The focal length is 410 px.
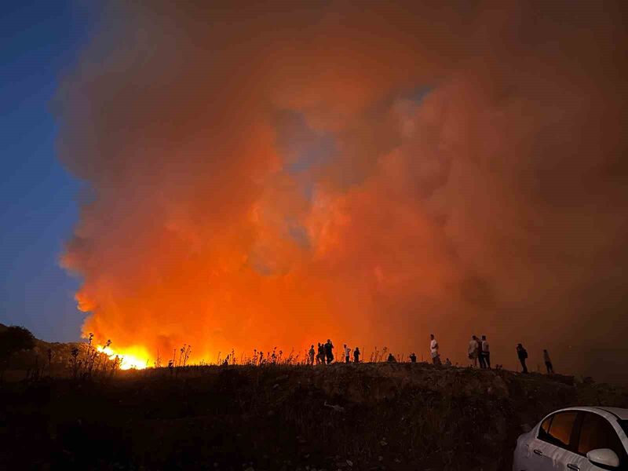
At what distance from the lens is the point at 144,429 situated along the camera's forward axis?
41.3 ft

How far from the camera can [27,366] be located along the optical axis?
3253cm

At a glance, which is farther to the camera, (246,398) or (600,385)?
(600,385)

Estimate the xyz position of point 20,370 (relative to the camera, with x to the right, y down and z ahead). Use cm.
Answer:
(-1846, 850, 2577)

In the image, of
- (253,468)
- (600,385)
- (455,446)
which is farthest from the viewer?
(600,385)

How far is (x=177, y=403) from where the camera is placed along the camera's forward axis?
15.6 m

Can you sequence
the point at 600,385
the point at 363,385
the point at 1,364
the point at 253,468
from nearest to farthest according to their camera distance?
the point at 253,468
the point at 363,385
the point at 600,385
the point at 1,364

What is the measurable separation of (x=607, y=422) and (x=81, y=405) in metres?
15.0

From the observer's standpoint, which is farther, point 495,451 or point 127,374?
point 127,374

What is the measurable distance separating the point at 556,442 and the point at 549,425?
0.66 meters

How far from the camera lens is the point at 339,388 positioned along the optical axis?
17.8 metres

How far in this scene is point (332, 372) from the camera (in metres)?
19.1

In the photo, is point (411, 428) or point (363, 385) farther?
point (363, 385)

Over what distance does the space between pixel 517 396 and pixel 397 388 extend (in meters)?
5.23

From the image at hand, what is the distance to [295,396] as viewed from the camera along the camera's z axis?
16.9 meters

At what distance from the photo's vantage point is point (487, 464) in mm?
13578

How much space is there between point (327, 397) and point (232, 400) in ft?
12.8

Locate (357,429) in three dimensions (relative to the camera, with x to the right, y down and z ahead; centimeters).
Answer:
(159, 707, 1494)

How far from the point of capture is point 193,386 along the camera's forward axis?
1698 cm

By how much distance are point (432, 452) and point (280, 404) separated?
5.77 m

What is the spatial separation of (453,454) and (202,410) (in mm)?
9022

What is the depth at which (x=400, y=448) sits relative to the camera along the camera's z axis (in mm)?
13961

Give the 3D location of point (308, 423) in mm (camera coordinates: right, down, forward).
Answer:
(-214, 6826, 14898)
